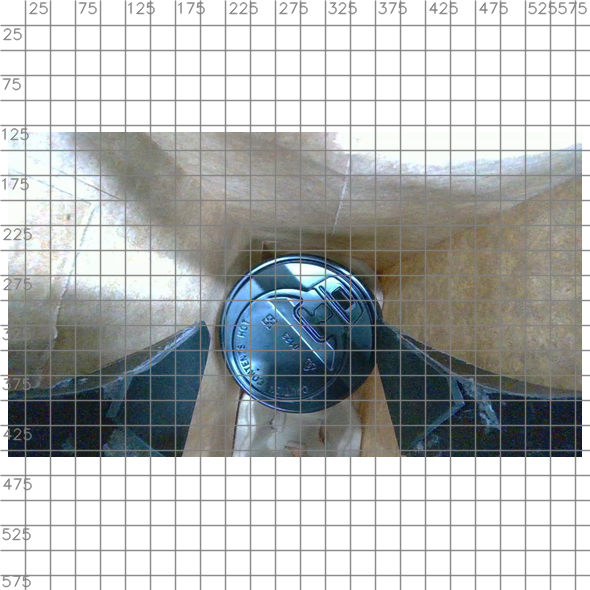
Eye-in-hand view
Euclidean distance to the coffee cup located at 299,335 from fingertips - 0.7 cm
